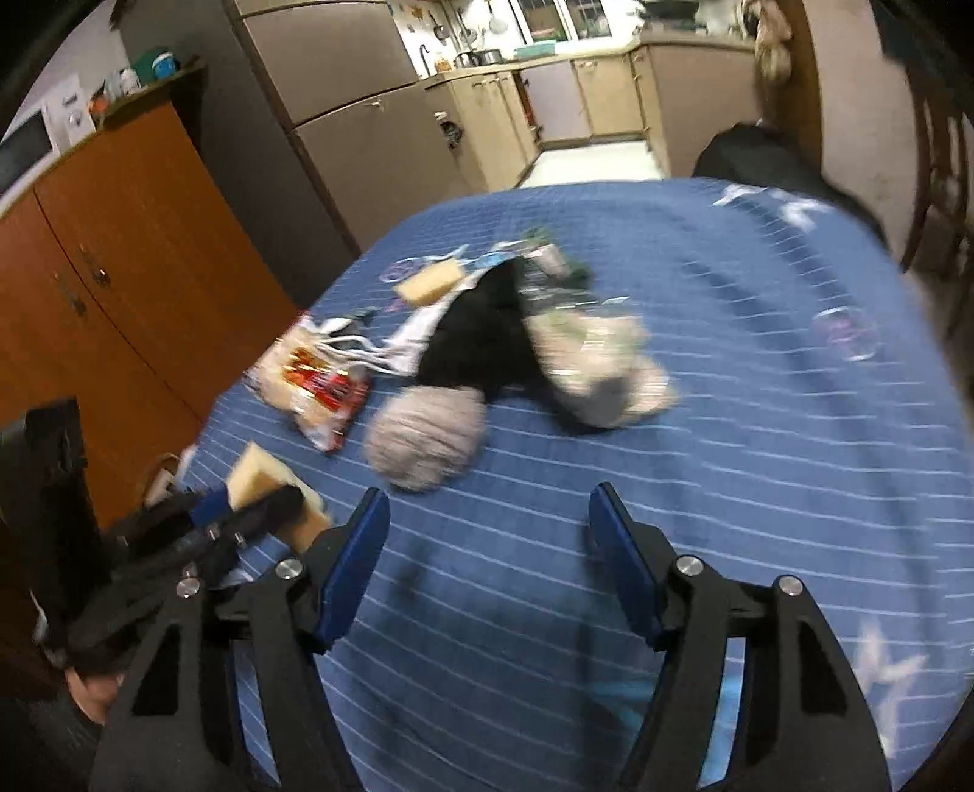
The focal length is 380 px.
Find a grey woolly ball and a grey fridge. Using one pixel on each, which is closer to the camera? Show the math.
Grey woolly ball: at (427, 445), depth ≈ 15.4 cm
Grey fridge: at (341, 122), depth ≈ 65.3 cm
Compare the depths: 15.4 < 65.3
Answer: grey woolly ball
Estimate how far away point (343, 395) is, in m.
0.194
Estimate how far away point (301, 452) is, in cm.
21.6
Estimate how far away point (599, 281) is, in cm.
23.3
